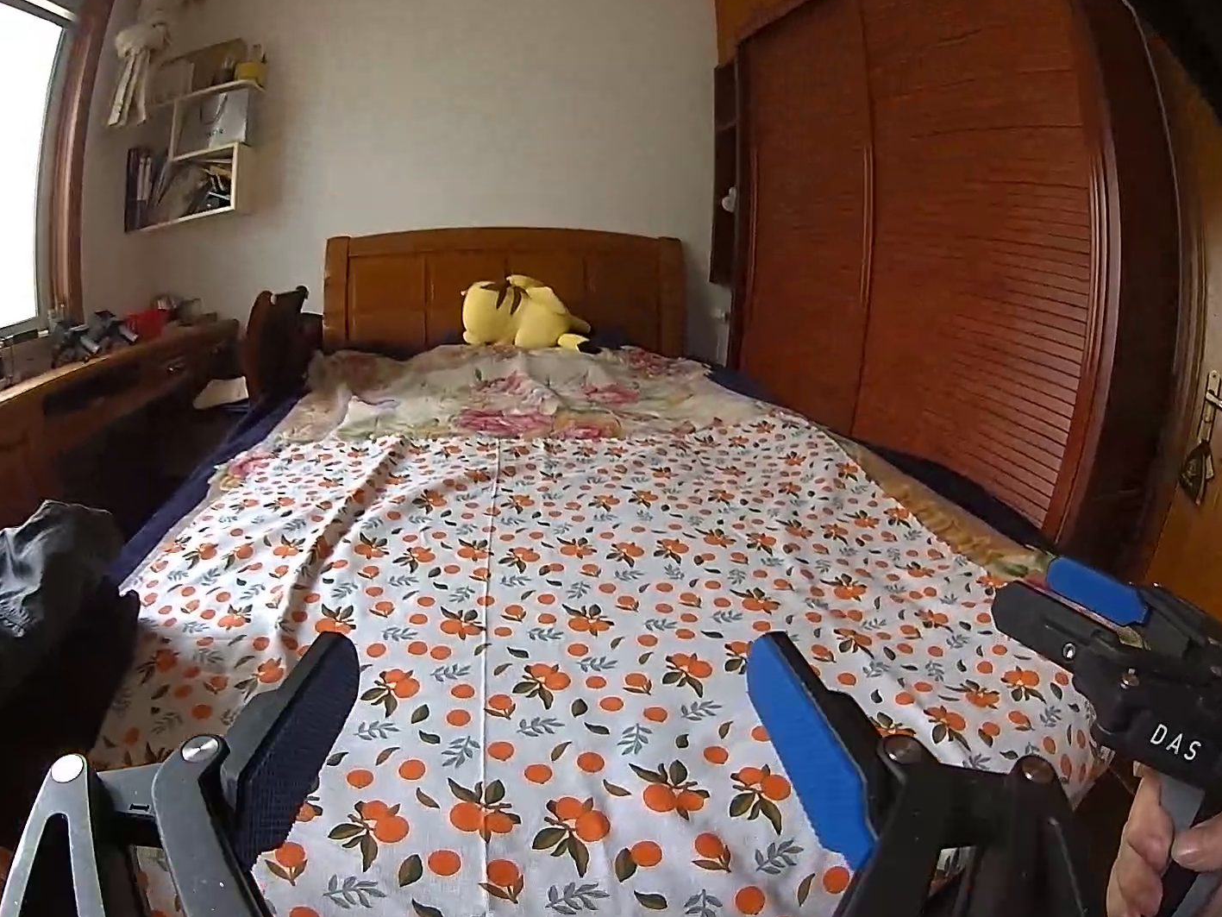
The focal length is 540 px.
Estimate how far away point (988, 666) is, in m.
0.39
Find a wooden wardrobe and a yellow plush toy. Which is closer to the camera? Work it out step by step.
Wooden wardrobe: pixel (955, 229), depth ~ 73.2 cm
Yellow plush toy: pixel (519, 310), depth ~ 172.0 cm
Depths: 73.2 < 172.0
Closer to the camera: wooden wardrobe
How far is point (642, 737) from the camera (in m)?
0.39
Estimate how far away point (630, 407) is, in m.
1.34
